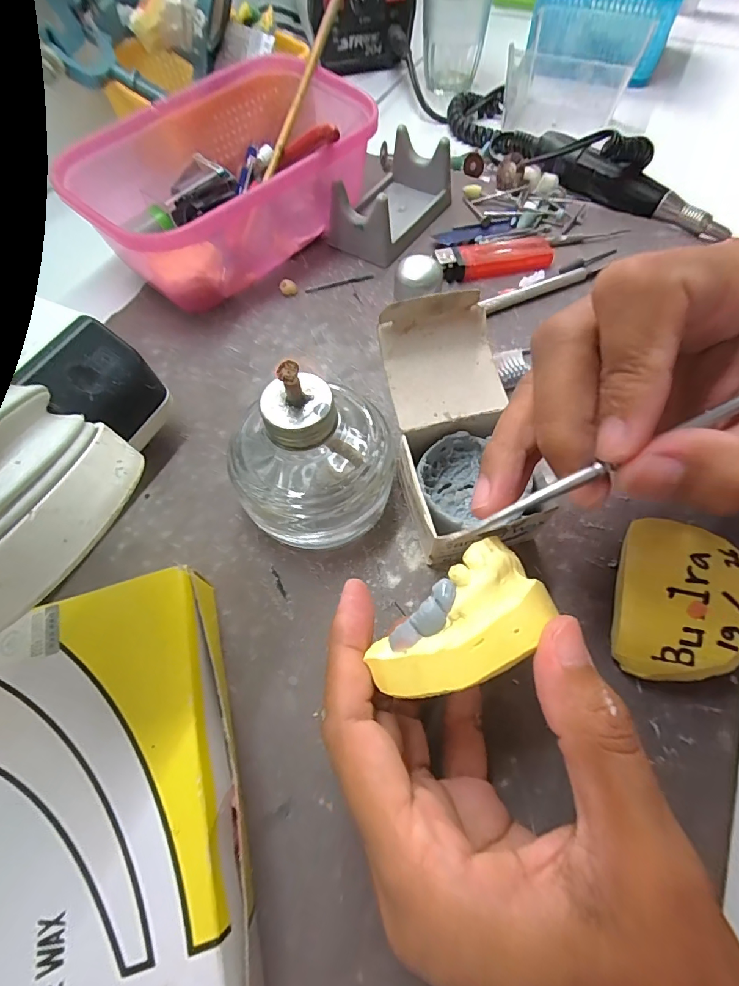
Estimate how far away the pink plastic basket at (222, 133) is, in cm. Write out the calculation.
Opposite edges: (106, 242), (373, 99)
True span ≈ 20.8 cm
Span in pixels = √((373 - 106)² + (242 - 99)²) = 303 px
Focal length ≈ 430 px
Depth = focal length × true span / span in pixels = 430 × 20.8 / 303 = 29.5 cm
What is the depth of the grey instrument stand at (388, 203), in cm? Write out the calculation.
Opposite edges: (447, 138), (337, 250)
True span ≈ 11.3 cm
Span in pixels = √((447 - 337)² + (250 - 138)²) = 157 px
Depth = focal length × true span / span in pixels = 430 × 11.3 / 157 = 30.9 cm
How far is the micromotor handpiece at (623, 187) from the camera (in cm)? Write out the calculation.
Opposite edges: (543, 165), (732, 232)
True span ≈ 14.9 cm
Span in pixels = √((732 - 543)² + (232 - 165)²) = 201 px
Depth = focal length × true span / span in pixels = 430 × 14.9 / 201 = 31.9 cm
